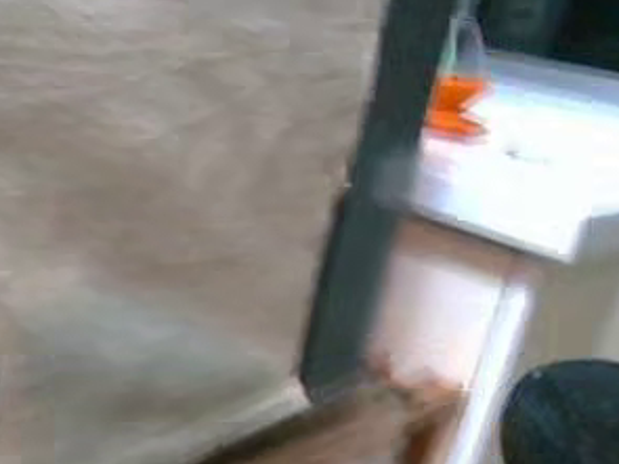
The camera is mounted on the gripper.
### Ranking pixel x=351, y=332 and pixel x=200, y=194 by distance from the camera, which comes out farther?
Pixel x=351, y=332

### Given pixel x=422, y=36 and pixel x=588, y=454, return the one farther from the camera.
Pixel x=422, y=36

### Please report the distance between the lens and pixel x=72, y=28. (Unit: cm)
31.5 centimeters

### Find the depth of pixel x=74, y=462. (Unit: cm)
37.2 centimeters

